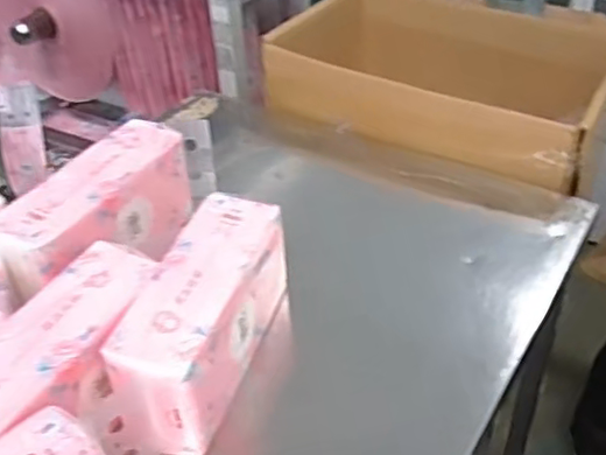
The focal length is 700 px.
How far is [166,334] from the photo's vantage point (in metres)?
0.63

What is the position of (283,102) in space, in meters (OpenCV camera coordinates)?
(-0.031, -0.206, 1.166)

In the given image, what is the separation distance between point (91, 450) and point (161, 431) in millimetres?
134

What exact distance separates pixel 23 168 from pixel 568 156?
1746 millimetres

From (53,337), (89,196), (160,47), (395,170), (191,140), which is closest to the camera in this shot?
(53,337)

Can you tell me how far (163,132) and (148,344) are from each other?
0.36 meters

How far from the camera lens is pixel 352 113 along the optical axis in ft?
3.68

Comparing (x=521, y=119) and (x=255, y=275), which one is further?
(x=521, y=119)

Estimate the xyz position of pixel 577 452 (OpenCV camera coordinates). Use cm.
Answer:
(57.2, 46.7, 143.8)

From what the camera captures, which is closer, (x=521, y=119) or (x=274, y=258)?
(x=274, y=258)

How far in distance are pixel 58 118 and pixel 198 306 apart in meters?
1.85

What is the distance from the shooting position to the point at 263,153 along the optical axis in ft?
5.72

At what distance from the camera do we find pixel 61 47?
2.08 metres

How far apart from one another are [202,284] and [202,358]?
0.273ft

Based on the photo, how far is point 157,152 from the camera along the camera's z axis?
2.869ft

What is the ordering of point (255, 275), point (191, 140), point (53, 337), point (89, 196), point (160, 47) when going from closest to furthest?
point (53, 337)
point (255, 275)
point (89, 196)
point (191, 140)
point (160, 47)

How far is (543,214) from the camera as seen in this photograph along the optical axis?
97.6 centimetres

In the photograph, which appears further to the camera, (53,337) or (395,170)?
(395,170)

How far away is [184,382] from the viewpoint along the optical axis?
0.61 metres

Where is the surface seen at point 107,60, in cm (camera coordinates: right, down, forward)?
(-55.4, -47.5, 203.8)

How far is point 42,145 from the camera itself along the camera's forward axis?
2.29 m

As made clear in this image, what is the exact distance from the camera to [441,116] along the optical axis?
1026 mm

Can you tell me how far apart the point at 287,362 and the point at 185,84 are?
1236 mm
